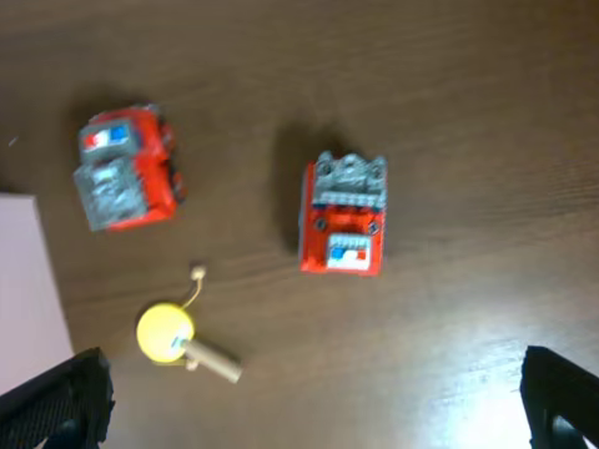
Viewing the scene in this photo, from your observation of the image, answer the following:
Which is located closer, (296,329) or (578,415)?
(578,415)

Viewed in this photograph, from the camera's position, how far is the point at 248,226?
36.8cm

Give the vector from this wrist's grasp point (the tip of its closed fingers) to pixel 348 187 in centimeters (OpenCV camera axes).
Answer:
(3.6, -6.2, 21.0)

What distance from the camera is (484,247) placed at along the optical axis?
36.8 centimetres

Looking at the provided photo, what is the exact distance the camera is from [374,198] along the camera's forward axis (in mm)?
304

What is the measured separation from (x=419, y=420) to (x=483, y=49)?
34.7cm

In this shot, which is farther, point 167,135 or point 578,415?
point 167,135

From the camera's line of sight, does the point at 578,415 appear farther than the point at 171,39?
No

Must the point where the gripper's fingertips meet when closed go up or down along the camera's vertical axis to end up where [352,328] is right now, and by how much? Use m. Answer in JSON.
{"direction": "down", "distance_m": 0.061}

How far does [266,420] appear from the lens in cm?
37.2

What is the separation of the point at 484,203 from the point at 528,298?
0.10 meters

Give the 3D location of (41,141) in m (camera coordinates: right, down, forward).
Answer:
(-0.233, -0.075, 0.366)

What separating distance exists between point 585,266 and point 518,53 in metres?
0.21

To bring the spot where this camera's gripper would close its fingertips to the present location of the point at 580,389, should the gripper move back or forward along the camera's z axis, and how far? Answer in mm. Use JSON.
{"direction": "back", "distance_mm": 22}

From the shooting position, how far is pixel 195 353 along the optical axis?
0.36 meters

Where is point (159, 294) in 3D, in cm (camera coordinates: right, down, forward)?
(-12.8, 6.4, 36.9)

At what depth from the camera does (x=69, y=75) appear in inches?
14.37

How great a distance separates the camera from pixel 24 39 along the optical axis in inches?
14.35

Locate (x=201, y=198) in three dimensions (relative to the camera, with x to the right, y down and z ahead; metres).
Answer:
(-0.088, -0.023, 0.367)

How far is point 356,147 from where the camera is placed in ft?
1.20

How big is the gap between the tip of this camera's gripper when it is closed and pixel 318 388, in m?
0.30

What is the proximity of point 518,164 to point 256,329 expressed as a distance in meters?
0.28

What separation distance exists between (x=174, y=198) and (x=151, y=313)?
10.7 cm

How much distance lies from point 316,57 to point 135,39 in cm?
16.4

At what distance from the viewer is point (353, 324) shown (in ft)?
1.21
